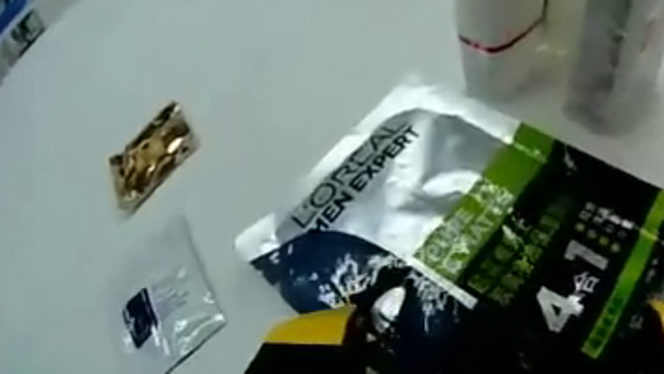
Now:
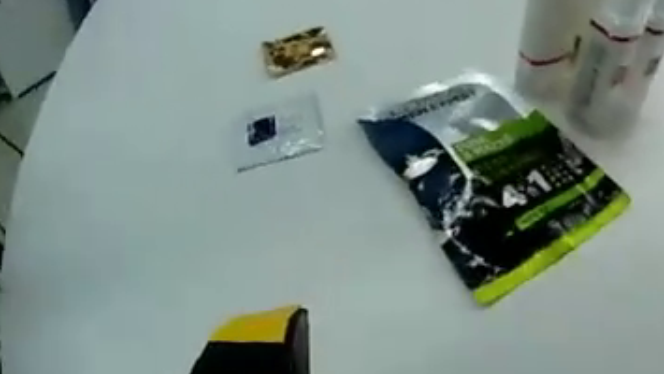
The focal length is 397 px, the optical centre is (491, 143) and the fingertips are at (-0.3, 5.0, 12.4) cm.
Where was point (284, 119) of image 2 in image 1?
[159, 286]
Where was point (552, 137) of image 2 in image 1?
[566, 162]
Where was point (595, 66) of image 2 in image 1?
[613, 27]
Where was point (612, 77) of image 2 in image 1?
[641, 39]
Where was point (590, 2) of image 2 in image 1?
out of view
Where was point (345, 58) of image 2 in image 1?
[210, 143]
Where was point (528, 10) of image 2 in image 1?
out of view
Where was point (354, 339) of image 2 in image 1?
out of view
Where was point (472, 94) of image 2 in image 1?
[411, 134]
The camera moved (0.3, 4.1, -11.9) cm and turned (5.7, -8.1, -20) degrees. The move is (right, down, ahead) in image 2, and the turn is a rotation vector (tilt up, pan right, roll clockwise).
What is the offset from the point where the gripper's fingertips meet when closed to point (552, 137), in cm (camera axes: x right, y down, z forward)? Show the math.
Same point in image 1: (566, 162)
Lens distortion: small
With the camera's turn undone = (566, 162) rotated by (-5.7, 8.1, 20) degrees = (608, 238)
Disparity in y = 238 - 137 = 101 px
Pixels from centre = 238 - 143 = 95 px
Depth = (focal length * move down - pixels from centre * move ahead) / disparity = (397 * 4.1 - 95 * (-11.9)) / 101 = (1627.7 - (-1130.5)) / 101 = 2758.2 / 101 = 27.3 cm
Right of the camera = (x - centre x) * depth / focal length = (552 - 491) * 27.3 / 397 = 4.2 cm
Down from the camera = (y - centre y) * depth / focal length = (137 - 143) * 27.3 / 397 = -0.4 cm
From the fingertips = (right, down, depth) - fingertips = (4.2, -0.4, 27.3) - (-0.3, 5.0, 12.4) = (4.5, -5.4, 14.9) cm
Between the fingers? no
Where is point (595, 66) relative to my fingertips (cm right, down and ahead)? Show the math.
Same point in image 1: (613, 27)
Lens distortion: small
With the camera's turn undone = (613, 27) rotated by (-5.7, 8.1, 20) degrees = (701, 123)
Disparity in x = 701 - 595 = 106 px
Pixels from centre = 701 - 491 = 210 px
Depth = (focal length * move right - pixels from centre * move ahead) / disparity = (397 * 0.3 - 210 * (-11.9)) / 106 = (119.1 - (-2499)) / 106 = 2618.1 / 106 = 24.7 cm
Right of the camera: about 6.7 cm
Down from the camera: about -5.0 cm
From the fingertips = (right, down, depth) - fingertips = (6.7, -5.0, 24.7) - (-0.3, 5.0, 12.4) = (7.0, -10.0, 12.3) cm
Between the fingers? no
